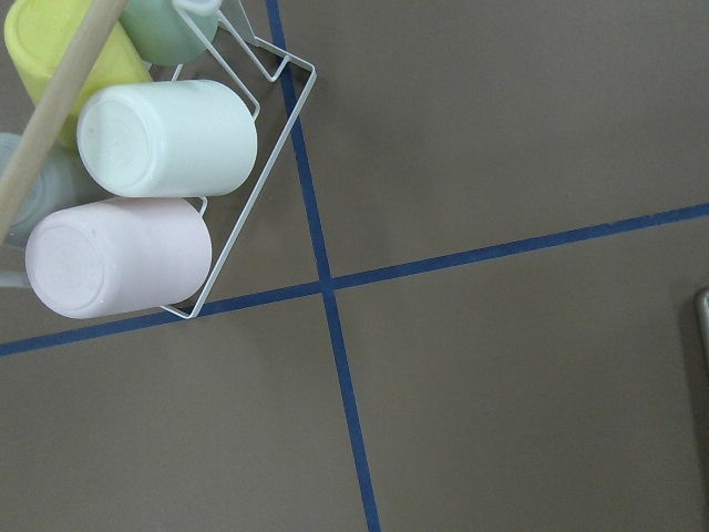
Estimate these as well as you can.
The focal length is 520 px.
**Pixel (383, 217) farther than pixel (50, 229) by in centimetres?**
15.8 centimetres

**Find the real distance, not the image one, between pixel (493, 151) and pixel (365, 507). (in centimetres)**
30.6 centimetres

**Roughly how far is pixel (373, 200) from pixel (419, 54) in the actual scene in centimetres?**
12.6 centimetres

